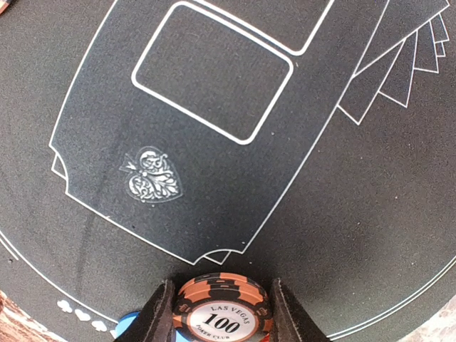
From the wrist camera view, how far is the chip at column 221, row 306 from the fingertips?
Answer: My estimate: 0.6 inches.
